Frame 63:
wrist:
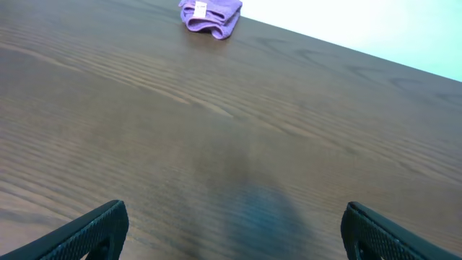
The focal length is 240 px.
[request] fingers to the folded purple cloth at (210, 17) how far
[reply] 41.3 cm
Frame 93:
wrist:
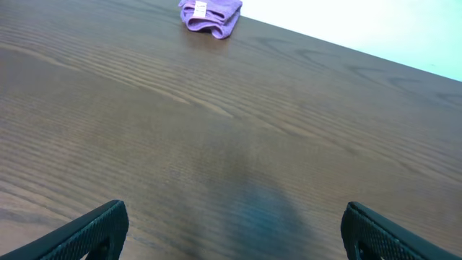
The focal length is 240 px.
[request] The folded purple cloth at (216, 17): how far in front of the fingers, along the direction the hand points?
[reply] 40.7 cm
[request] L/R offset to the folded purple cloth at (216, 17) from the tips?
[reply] 3.0 cm to the left
